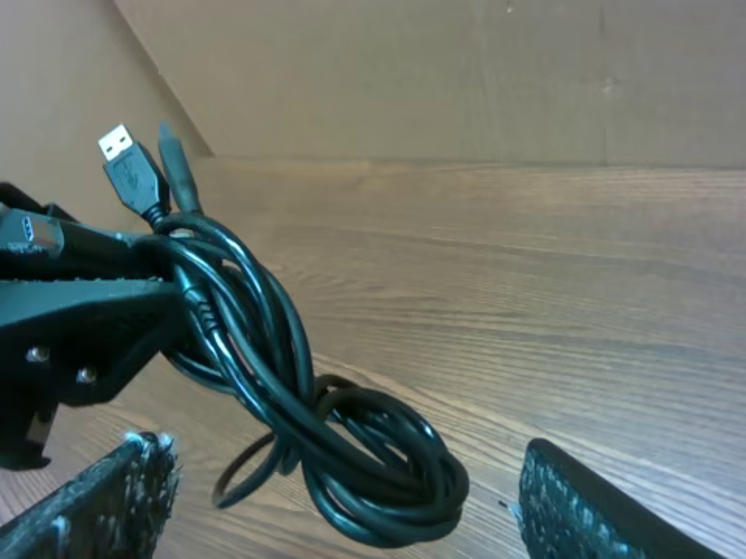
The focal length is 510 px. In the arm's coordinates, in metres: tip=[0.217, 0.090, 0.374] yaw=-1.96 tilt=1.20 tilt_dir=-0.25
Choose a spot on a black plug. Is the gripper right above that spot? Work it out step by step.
Black plug: pixel (131, 168)
Spot straight below the gripper: (418, 534)
Error right in the image ≈ -0.087 m
Error up in the image ≈ 0.122 m
Image right, in the arm's axes = (cos(yaw), sin(yaw)) = (cos(-1.96), sin(-1.96)) = (-0.379, -0.925)
Image up, in the arm's axes = (-sin(yaw), cos(yaw)) = (0.925, -0.379)
Move = error right * image right + error up * image up = -0.087 * (-0.379, -0.925) + 0.122 * (0.925, -0.379) = (0.146, 0.034) m
Goal = tip + move = (0.217, 0.090) + (0.146, 0.034) = (0.363, 0.124) m
Distance to move = sqrt(0.146^2 + 0.034^2) = 0.150 m
Lined up (within 0.02 m)? 0.150 >= 0.02, so no
